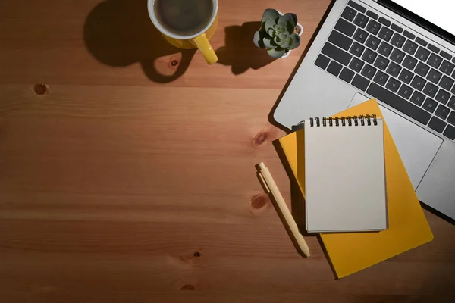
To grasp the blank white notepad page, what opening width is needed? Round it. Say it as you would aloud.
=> Eleven centimetres.
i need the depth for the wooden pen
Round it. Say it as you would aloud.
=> Eighty-five centimetres.
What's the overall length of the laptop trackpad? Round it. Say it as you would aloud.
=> Fourteen centimetres.
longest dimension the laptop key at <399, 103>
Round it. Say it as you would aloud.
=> Nine centimetres.
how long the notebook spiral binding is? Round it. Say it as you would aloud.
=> Eleven centimetres.
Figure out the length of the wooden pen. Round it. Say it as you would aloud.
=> Fourteen centimetres.
